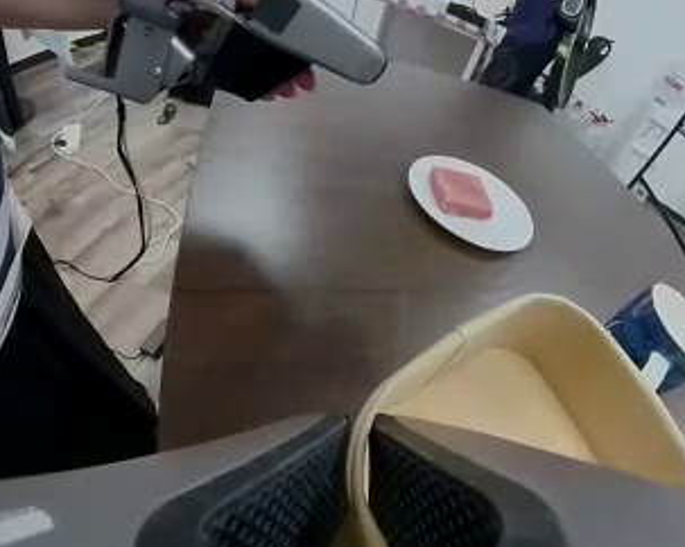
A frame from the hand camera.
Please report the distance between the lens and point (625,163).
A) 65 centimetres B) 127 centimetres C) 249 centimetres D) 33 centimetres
C)

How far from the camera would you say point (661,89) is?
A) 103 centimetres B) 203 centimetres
B)

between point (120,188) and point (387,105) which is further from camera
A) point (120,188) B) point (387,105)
A)

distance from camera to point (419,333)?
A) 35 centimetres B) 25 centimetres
B)

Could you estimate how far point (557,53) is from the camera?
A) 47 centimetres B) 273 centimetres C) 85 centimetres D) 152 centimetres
D)

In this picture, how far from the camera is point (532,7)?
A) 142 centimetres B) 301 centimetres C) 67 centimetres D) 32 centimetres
A)

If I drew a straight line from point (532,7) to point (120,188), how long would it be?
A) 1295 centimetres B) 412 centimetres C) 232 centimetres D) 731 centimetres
C)

